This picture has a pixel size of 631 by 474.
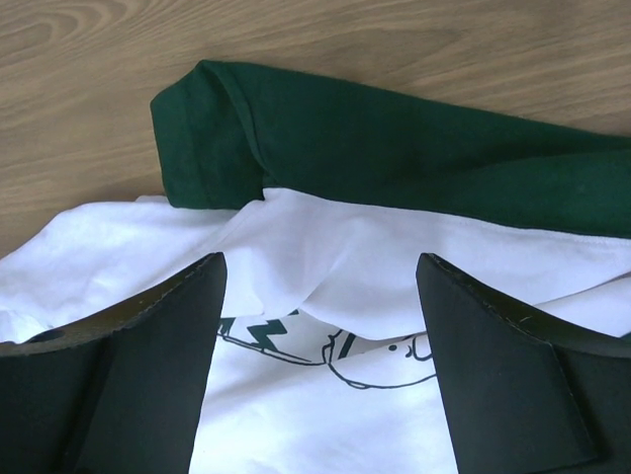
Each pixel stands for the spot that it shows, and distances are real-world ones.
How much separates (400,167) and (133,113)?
0.207 m

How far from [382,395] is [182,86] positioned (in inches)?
9.60

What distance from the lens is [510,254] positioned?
0.670ft

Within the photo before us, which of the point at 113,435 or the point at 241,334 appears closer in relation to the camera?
the point at 113,435

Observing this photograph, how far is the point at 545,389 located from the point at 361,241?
153 mm

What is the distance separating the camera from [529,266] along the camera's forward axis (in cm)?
20.2

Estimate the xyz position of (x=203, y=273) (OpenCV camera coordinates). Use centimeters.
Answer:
(-3.5, 1.1, 12.3)

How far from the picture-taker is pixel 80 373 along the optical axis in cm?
6.5

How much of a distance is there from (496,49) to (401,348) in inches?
7.13

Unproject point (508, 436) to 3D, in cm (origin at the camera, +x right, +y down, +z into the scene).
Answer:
(4.2, 4.4, 8.4)

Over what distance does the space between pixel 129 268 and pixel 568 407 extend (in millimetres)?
261

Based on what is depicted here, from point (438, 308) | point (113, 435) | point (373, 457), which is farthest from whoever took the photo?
point (373, 457)

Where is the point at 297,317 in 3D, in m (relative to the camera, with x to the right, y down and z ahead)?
(-0.012, 0.051, 0.257)

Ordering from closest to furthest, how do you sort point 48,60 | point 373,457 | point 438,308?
point 438,308 < point 373,457 < point 48,60

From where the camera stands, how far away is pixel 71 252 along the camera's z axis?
29.1cm

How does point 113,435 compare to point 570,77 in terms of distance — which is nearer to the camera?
point 113,435

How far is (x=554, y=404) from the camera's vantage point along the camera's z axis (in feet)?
0.220

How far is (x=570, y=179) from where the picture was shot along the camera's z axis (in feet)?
0.639

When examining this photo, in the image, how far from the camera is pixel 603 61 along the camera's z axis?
203 mm

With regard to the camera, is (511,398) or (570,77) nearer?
(511,398)

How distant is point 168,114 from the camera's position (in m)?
0.271

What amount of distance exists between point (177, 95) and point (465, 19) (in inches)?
7.63

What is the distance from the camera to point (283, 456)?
0.267 metres
